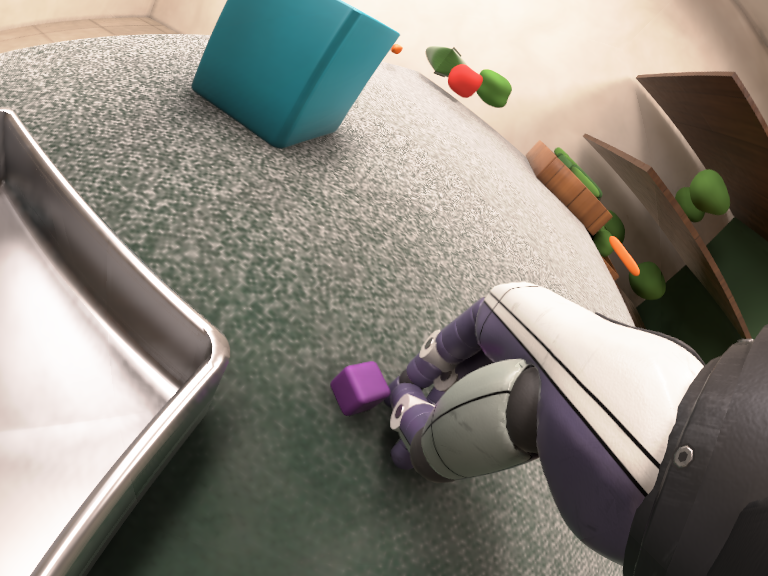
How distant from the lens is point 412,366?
0.165 meters

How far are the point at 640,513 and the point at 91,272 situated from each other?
17.4cm

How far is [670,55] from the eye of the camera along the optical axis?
1462mm

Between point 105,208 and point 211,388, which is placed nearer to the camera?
point 211,388

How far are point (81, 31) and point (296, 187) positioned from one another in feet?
10.816

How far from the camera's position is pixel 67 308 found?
0.105 m

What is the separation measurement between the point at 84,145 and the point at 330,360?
0.215 m

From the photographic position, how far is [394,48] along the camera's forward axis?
99.4cm

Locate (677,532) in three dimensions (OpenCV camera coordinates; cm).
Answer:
(3.9, 3.3, 2.7)

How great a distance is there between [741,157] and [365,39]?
2.113 metres

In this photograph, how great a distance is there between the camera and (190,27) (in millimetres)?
2297

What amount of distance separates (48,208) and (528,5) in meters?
2.632

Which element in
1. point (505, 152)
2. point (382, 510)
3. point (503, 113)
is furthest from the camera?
point (503, 113)

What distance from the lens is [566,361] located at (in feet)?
0.219

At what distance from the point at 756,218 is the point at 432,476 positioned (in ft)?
9.008

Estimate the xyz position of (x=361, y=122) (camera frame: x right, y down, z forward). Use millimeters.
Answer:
(-32, -237, 468)

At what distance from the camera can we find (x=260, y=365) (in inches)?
6.07

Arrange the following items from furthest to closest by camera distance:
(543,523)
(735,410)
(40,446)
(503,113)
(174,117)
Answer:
1. (503,113)
2. (174,117)
3. (543,523)
4. (40,446)
5. (735,410)

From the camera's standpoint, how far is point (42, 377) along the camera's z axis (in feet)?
0.274

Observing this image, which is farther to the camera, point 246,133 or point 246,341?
point 246,133

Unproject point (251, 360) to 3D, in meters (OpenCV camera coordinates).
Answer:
(-0.061, 0.033, 0.153)

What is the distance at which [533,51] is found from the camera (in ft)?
5.985
